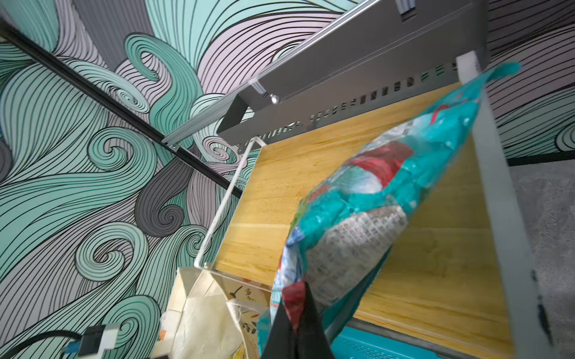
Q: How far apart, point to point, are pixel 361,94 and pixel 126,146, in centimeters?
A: 79.7 cm.
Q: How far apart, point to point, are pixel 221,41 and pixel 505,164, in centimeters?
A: 46.9 cm.
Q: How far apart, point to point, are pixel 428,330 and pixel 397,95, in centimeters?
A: 20.9 cm.
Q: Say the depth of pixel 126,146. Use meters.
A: 0.690 m.
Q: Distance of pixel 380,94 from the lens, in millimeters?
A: 248 mm.
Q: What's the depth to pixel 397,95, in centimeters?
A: 23.2 cm.
